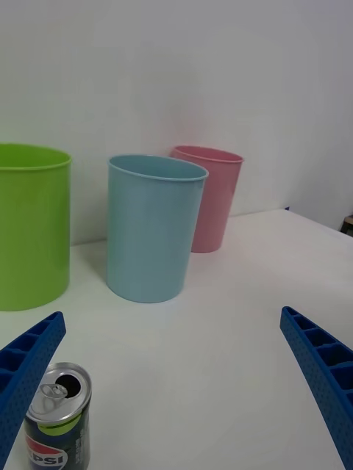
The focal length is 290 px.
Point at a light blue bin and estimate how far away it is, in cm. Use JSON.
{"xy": [151, 228], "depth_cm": 43.9}
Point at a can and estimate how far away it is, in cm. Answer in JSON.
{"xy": [59, 418], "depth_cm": 20.9}
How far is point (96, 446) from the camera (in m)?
0.280
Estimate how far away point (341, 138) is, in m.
1.118
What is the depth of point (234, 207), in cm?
91.8
